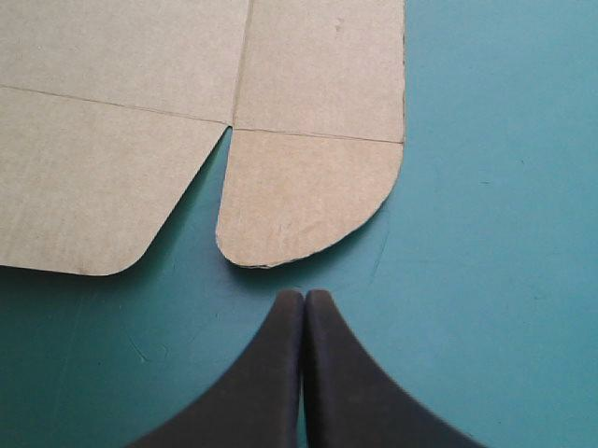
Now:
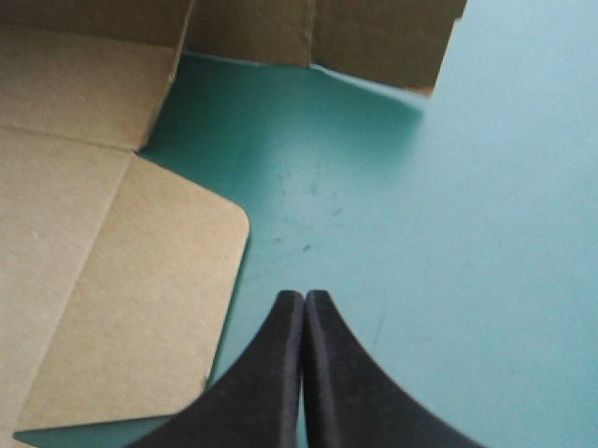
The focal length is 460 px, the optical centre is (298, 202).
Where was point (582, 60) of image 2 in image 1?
out of view
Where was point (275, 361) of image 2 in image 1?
on the gripper
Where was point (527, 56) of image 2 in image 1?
out of view
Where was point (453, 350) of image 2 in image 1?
[465, 274]
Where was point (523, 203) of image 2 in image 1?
[549, 111]
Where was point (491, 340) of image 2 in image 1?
[509, 263]
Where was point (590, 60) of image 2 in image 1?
out of view
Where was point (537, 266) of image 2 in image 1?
[564, 182]
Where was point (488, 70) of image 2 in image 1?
out of view
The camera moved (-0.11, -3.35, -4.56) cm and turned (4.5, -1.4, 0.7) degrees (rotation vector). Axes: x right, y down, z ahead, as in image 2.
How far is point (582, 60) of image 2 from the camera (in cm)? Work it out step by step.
In image 1: out of view, so can't triangulate
Estimated depth ~ 37.8 cm
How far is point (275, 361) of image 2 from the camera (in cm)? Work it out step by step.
In image 1: it moves with the camera, so can't triangulate
Estimated depth ~ 8.3 cm
